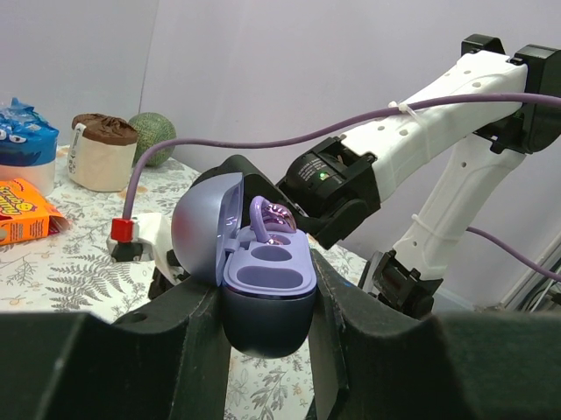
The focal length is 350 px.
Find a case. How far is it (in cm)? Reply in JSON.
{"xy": [266, 280], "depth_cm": 10.0}
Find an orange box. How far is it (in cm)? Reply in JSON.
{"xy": [30, 218], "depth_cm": 46.3}
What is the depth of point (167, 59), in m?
0.89
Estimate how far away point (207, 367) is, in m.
0.09
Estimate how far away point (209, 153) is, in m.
0.92
